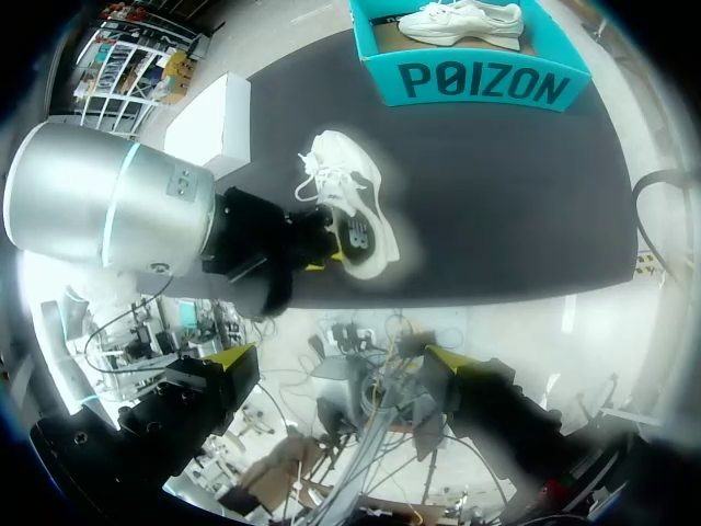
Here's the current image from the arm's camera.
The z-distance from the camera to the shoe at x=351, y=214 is 33.4 centimeters.
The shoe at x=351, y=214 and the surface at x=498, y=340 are 116.7 centimeters apart.
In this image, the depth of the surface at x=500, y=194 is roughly 32.8 centimeters.
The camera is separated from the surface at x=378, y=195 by 41.5 centimeters.
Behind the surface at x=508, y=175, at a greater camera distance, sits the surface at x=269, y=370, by 139.2 centimeters.
